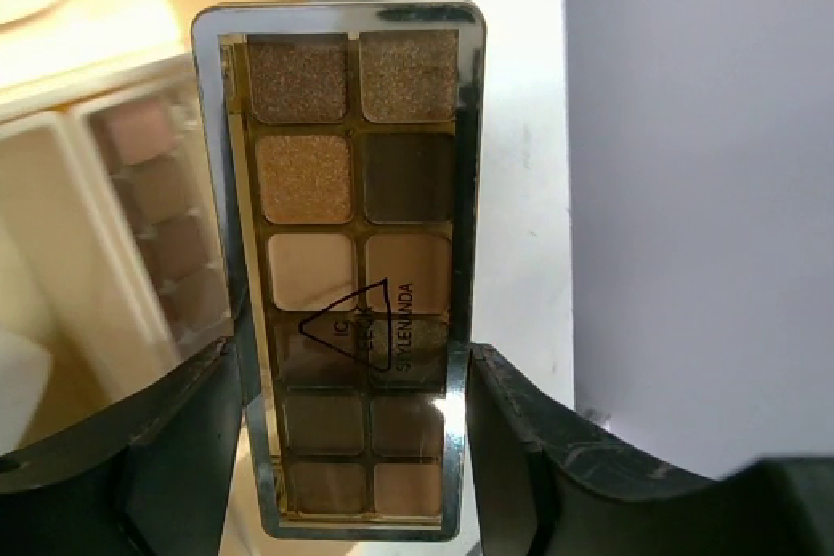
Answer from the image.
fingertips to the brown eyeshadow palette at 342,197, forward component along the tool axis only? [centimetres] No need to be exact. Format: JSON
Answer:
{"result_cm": 1}
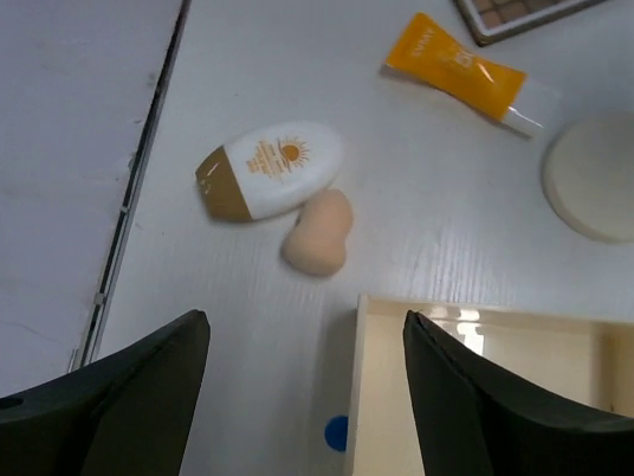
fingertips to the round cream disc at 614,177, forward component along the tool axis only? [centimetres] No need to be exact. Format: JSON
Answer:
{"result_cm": 16}
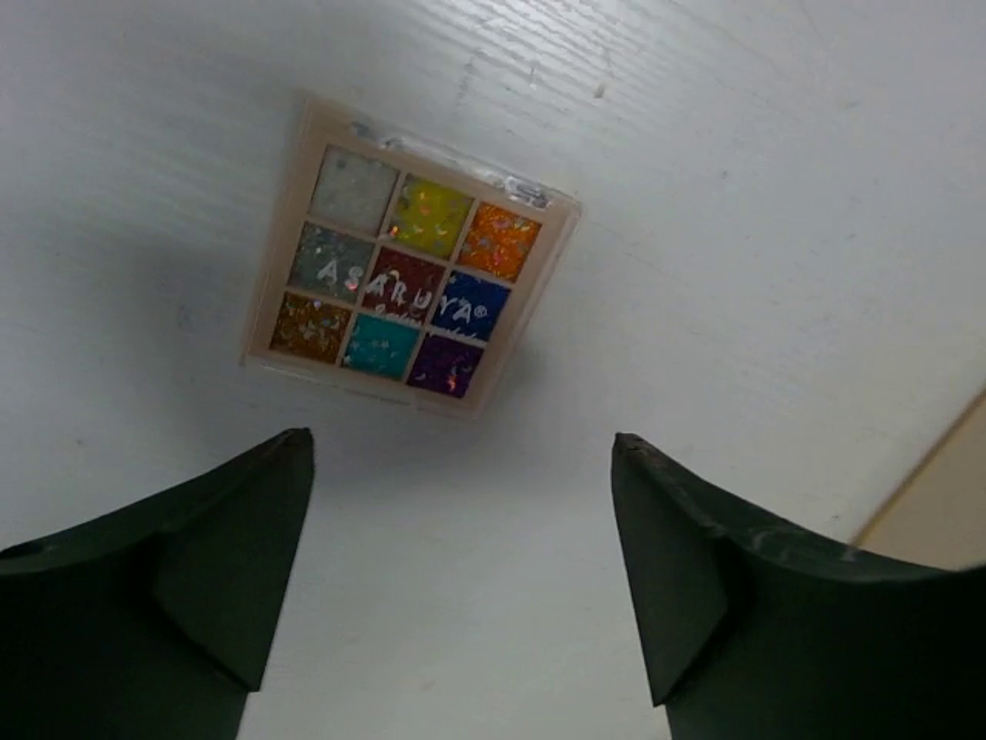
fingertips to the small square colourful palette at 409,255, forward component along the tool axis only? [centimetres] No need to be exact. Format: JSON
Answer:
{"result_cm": 4}
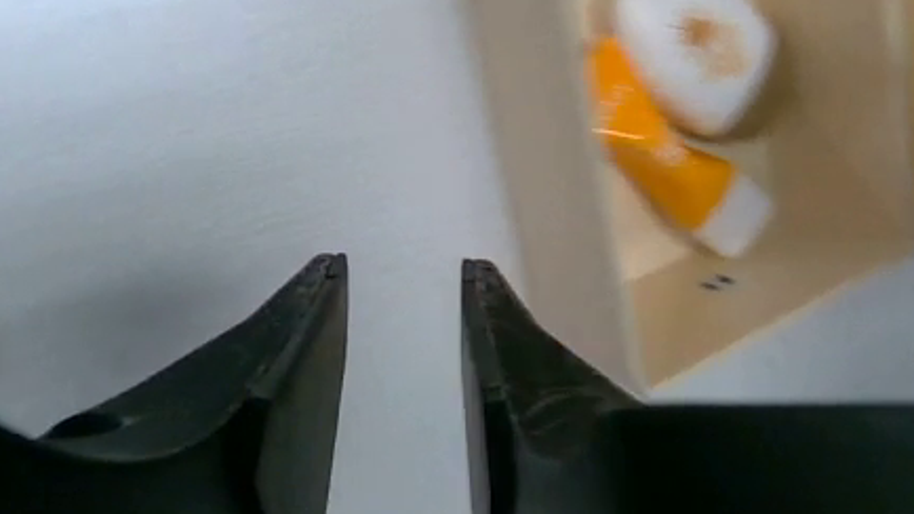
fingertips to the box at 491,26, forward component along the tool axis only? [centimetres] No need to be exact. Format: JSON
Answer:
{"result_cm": 16}
